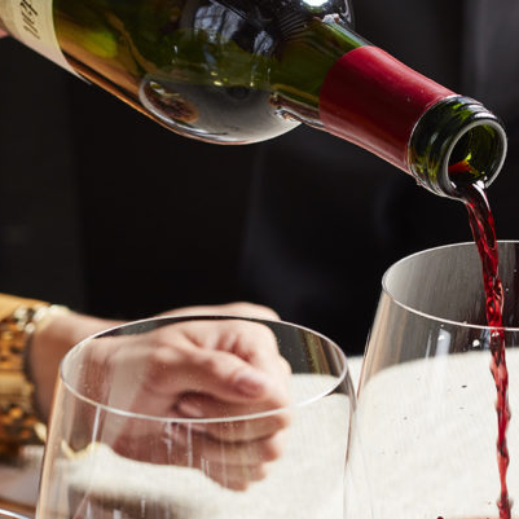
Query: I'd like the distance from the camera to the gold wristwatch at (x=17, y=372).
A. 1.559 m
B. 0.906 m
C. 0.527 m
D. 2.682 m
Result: B. 0.906 m
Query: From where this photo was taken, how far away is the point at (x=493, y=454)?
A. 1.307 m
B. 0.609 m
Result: B. 0.609 m
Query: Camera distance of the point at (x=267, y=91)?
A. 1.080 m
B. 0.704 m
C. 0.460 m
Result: B. 0.704 m
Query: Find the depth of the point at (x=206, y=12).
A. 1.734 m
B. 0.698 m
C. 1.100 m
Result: B. 0.698 m
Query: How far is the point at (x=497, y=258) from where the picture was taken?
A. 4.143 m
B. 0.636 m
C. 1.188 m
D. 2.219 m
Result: B. 0.636 m
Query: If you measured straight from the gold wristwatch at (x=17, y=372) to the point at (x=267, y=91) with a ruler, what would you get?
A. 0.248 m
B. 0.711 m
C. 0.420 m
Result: A. 0.248 m
